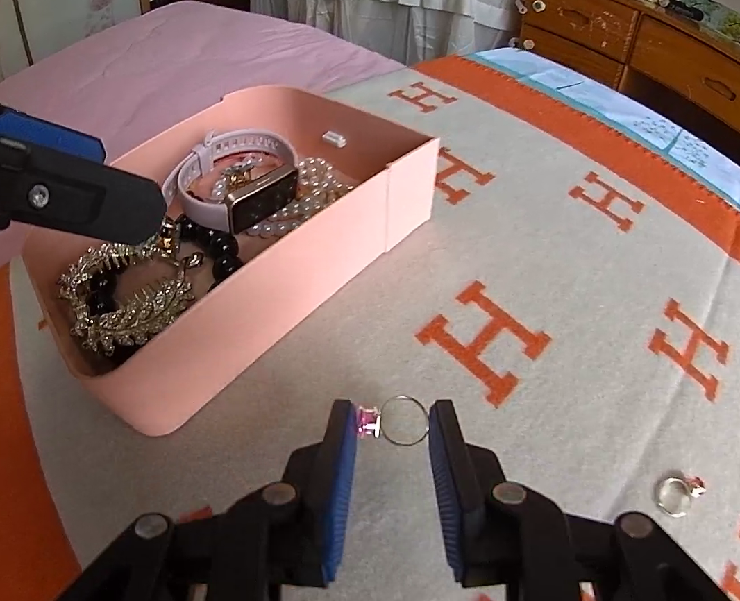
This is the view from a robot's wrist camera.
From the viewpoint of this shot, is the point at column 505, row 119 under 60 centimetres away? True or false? True
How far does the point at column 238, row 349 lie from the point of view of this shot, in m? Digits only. 0.154
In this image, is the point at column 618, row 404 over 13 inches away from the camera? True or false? False
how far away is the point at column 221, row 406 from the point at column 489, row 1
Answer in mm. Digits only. 1297
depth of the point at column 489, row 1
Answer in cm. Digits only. 98.1
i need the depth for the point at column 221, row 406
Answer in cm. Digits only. 15.4
